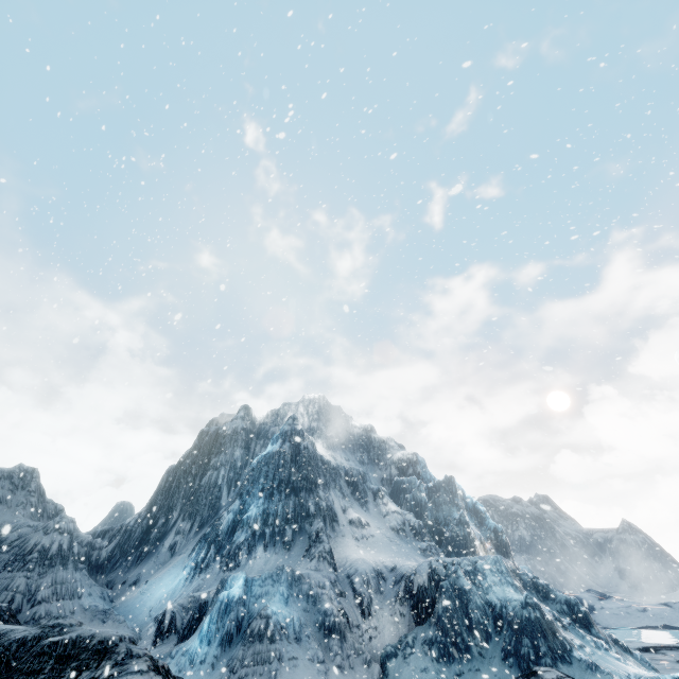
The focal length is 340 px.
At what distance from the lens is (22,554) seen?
2105 cm

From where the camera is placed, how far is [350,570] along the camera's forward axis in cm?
2202

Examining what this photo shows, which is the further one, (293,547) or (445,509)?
(445,509)

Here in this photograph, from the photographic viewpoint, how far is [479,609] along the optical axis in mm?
17406

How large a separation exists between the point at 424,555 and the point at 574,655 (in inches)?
604

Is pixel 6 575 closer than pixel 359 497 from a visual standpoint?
Yes

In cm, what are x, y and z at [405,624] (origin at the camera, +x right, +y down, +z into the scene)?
(353, 1517, 1808)

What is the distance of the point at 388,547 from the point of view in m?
28.1

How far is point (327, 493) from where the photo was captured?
1297 inches

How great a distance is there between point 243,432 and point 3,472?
2289 cm

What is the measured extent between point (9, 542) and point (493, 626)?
1179 inches

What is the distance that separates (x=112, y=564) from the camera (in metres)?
32.4

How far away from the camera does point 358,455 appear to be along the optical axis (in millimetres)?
46406

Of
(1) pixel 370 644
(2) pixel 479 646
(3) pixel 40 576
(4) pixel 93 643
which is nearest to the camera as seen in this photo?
(4) pixel 93 643

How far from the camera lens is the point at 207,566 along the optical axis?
2570 cm

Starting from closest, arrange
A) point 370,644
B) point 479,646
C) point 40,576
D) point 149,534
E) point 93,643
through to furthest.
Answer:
point 93,643 < point 479,646 < point 370,644 < point 40,576 < point 149,534

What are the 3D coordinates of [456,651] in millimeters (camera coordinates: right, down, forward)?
(5498, 14653, 15922)

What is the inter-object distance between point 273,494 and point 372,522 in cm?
994

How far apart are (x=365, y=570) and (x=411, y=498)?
16908 mm

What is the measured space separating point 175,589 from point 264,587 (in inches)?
519

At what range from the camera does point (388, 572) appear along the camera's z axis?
2277 cm

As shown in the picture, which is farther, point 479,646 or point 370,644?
point 370,644

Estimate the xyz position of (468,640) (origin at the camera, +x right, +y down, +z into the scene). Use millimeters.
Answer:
(6182, 14424, 16281)
